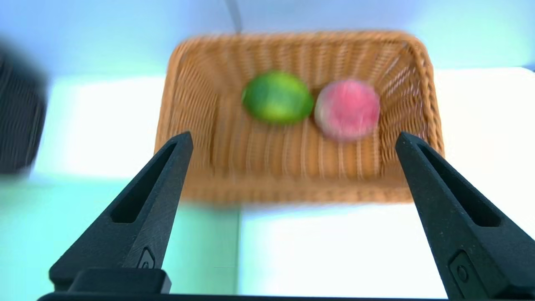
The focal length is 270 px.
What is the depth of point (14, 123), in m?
0.361
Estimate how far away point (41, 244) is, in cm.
35.4
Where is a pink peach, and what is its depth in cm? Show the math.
Pixel: (348, 109)
Opposite edges: (314, 110), (379, 110)
Span in pixels = 379 - 314 = 65 px
Actual span ≈ 7.3 cm
Depth = focal length * actual span / span in pixels = 270 * 7.3 / 65 = 30.3 cm
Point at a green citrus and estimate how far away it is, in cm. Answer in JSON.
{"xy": [277, 97], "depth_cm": 31.1}
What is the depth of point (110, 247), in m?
0.064
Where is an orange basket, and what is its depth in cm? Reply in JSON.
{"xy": [201, 113], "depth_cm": 35.4}
